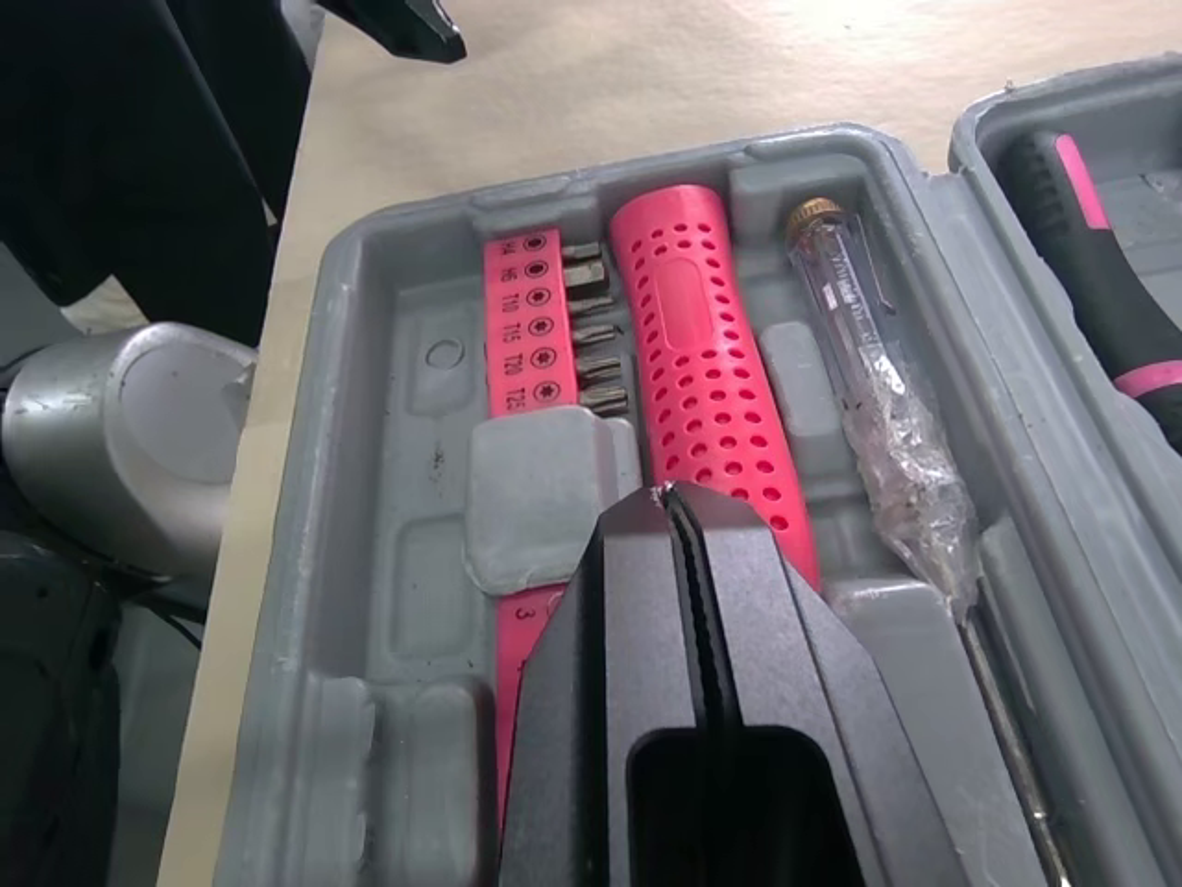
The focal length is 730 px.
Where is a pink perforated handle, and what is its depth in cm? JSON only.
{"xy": [711, 420], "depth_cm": 11.9}
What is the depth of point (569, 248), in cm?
15.4
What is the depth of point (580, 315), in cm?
14.5
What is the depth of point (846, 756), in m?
0.06
